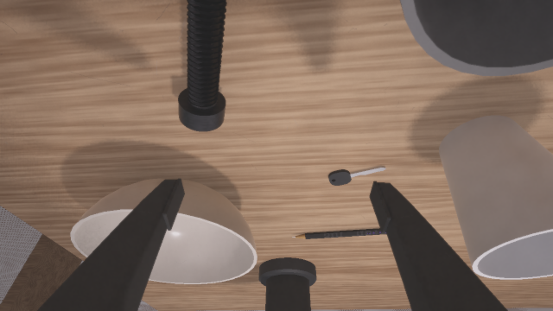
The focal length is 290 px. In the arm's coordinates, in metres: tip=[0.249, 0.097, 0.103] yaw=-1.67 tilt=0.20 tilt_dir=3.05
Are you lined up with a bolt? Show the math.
Bolt: pixel (203, 66)
Spot straight below the gripper: (278, 90)
Offset right in the image ≈ -0.043 m
Offset up in the image ≈ 0.032 m
Image right, in the arm's axes = (cos(yaw), sin(yaw)) = (cos(-1.67), sin(-1.67)) = (-0.099, -0.995)
Image up, in the arm's axes = (-sin(yaw), cos(yaw)) = (0.995, -0.099)
Move = offset right × image right + offset up × image up = -0.043 × (-0.099, -0.995) + 0.032 × (0.995, -0.099) = (0.036, 0.040) m
New position = tip + move = (0.249, 0.097) + (0.036, 0.040) = (0.285, 0.137) m
Distance to move = √(0.036² + 0.040²) = 0.054 m
Lined up (within 0.02 m)? 0.054 ≥ 0.02, so no
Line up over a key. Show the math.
Key: pixel (347, 176)
Spot straight below the gripper: (278, 90)
Offset right in the image ≈ 0.067 m
Offset up in the image ≈ -0.094 m
Image right, in the arm's axes = (cos(yaw), sin(yaw)) = (cos(-1.67), sin(-1.67)) = (-0.099, -0.995)
Image up, in the arm's axes = (-sin(yaw), cos(yaw)) = (0.995, -0.099)
Move = offset right × image right + offset up × image up = 0.067 × (-0.099, -0.995) + (-0.094) × (0.995, -0.099) = (-0.100, -0.057) m
New position = tip + move = (0.249, 0.097) + (-0.100, -0.057) = (0.149, 0.040) m
Distance to move = √((-0.100)² + (-0.057)²) = 0.115 m
Lined up before the move (within 0.02 m)? 0.115 ≥ 0.02, so no
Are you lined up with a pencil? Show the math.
Pencil: pixel (340, 233)
Spot straight below the gripper: (278, 90)
Offset right in the image ≈ 0.080 m
Offset up in the image ≈ -0.207 m
Image right, in the arm's axes = (cos(yaw), sin(yaw)) = (cos(-1.67), sin(-1.67)) = (-0.099, -0.995)
Image up, in the arm's axes = (-sin(yaw), cos(yaw)) = (0.995, -0.099)
Move = offset right × image right + offset up × image up = 0.080 × (-0.099, -0.995) + (-0.207) × (0.995, -0.099) = (-0.214, -0.059) m
New position = tip + move = (0.249, 0.097) + (-0.214, -0.059) = (0.035, 0.038) m
Distance to move = √((-0.214)² + (-0.059)²) = 0.222 m
Lined up (within 0.02 m)? 0.222 ≥ 0.02, so no
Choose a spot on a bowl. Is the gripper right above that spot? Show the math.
Bowl: pixel (187, 238)
Spot straight below the gripper: (278, 90)
Offset right in the image ≈ -0.105 m
Offset up in the image ≈ -0.202 m
Image right, in the arm's axes = (cos(yaw), sin(yaw)) = (cos(-1.67), sin(-1.67)) = (-0.099, -0.995)
Image up, in the arm's axes = (-sin(yaw), cos(yaw)) = (0.995, -0.099)
Move = offset right × image right + offset up × image up = -0.105 × (-0.099, -0.995) + (-0.202) × (0.995, -0.099) = (-0.191, 0.124) m
New position = tip + move = (0.249, 0.097) + (-0.191, 0.124) = (0.058, 0.221) m
Distance to move = √((-0.191)² + 0.124²) = 0.228 m
Lined up (within 0.02 m)? 0.228 ≥ 0.02, so no
